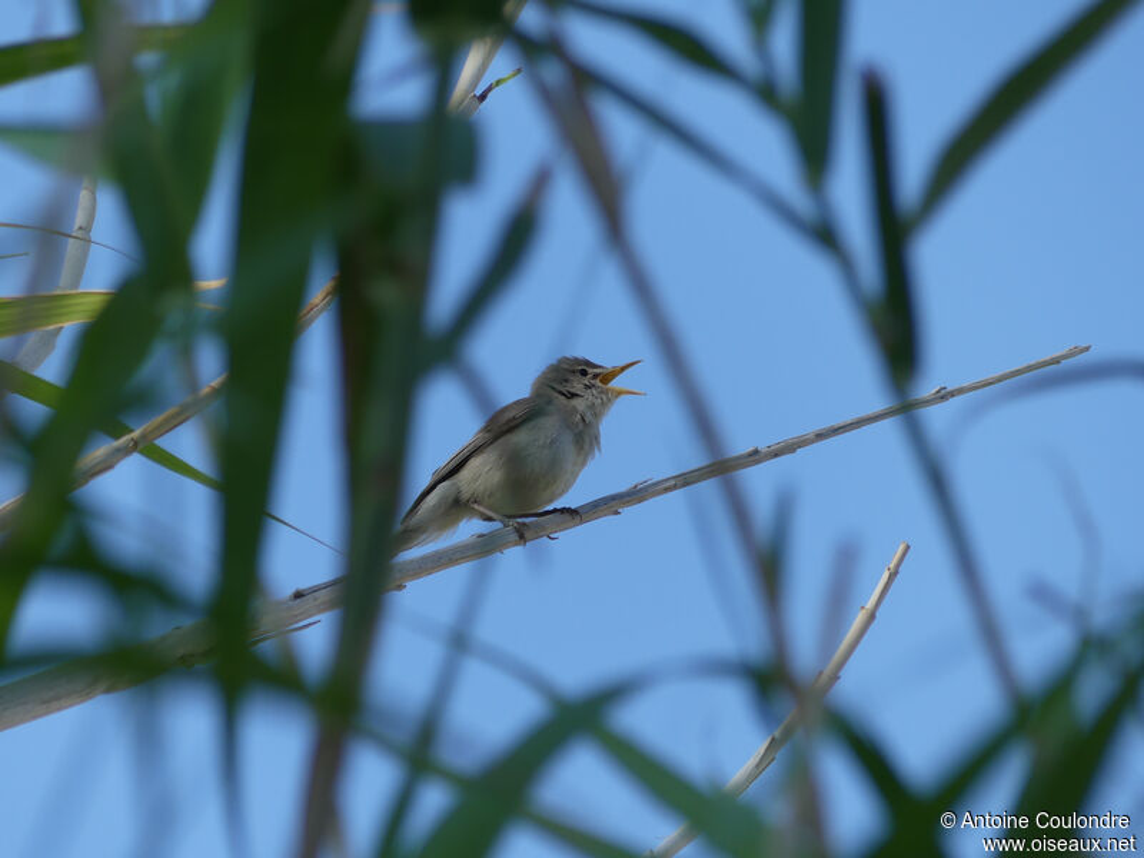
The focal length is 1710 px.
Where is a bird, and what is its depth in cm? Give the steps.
Pixel: (519, 454)
Opposite edges: (393, 551), (637, 362)
Size in pixels = √((637 - 393)² + (551 - 362)²) = 309 px
Actual size ≈ 11.5 cm
Depth = focal length · actual size / size in pixels = 1710 · 11.5 / 309 = 63.6 cm
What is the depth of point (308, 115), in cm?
28.4
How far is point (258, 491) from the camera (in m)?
0.280
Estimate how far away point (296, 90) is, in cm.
28.5
